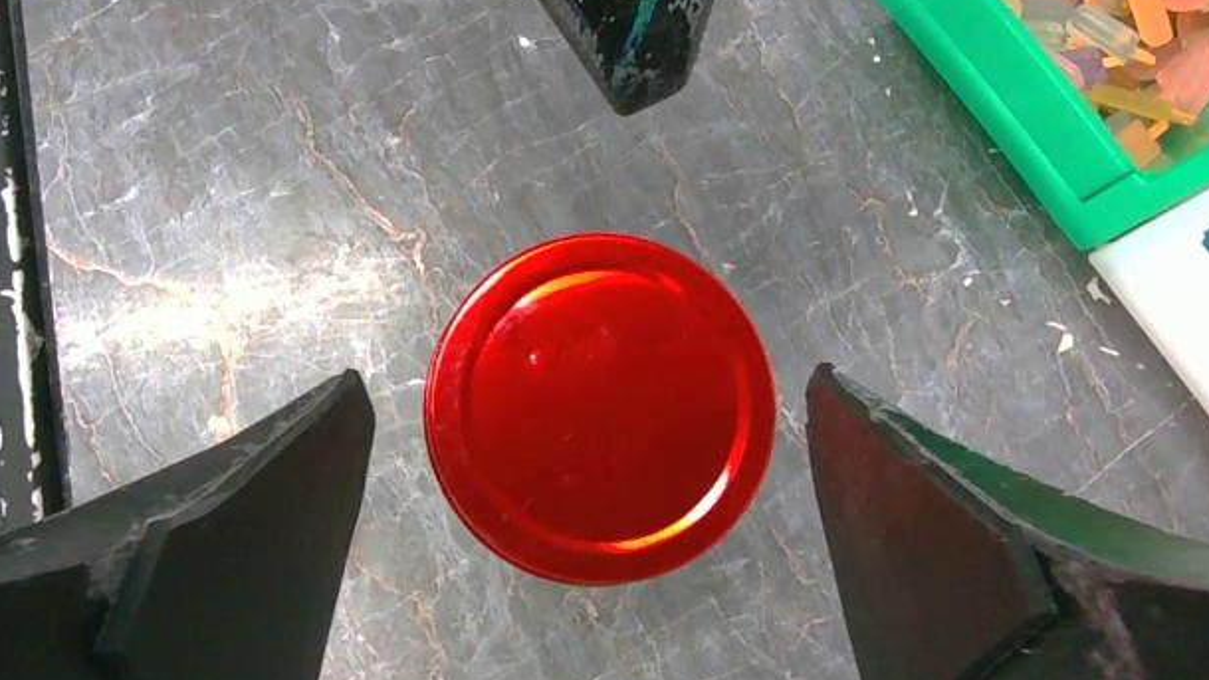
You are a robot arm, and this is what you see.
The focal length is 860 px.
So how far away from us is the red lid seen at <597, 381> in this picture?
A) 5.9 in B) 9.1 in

A

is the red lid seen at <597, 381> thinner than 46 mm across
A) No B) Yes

A

